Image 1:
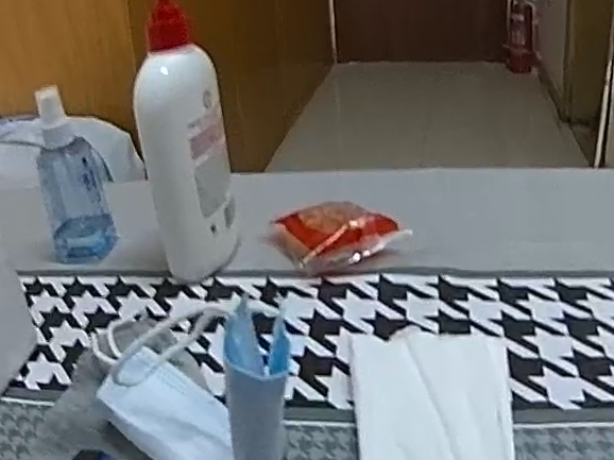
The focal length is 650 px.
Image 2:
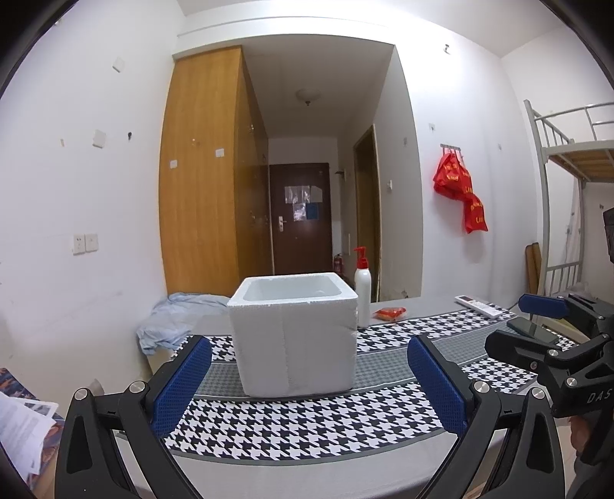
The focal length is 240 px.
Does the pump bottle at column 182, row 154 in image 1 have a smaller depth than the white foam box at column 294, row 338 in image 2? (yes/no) No
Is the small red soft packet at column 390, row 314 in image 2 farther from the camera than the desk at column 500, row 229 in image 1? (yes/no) Yes
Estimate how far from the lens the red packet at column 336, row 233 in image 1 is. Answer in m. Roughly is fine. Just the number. 0.41
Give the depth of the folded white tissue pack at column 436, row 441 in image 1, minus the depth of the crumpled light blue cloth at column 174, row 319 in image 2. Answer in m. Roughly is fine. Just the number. -0.96
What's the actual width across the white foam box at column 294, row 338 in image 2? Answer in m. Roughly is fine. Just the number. 0.18
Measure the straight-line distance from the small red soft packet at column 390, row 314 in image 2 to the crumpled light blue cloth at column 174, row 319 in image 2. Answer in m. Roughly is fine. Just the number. 1.21
